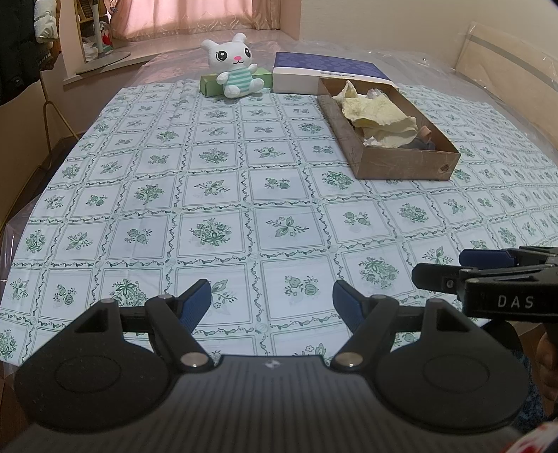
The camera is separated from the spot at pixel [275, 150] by 45.8 centimeters.
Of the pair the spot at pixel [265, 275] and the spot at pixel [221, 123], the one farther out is the spot at pixel [221, 123].
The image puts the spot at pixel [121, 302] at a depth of 25.5 centimeters.
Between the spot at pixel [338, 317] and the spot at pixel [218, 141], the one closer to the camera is the spot at pixel [338, 317].
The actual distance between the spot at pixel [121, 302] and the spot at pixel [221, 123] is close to 40.3 centimeters.
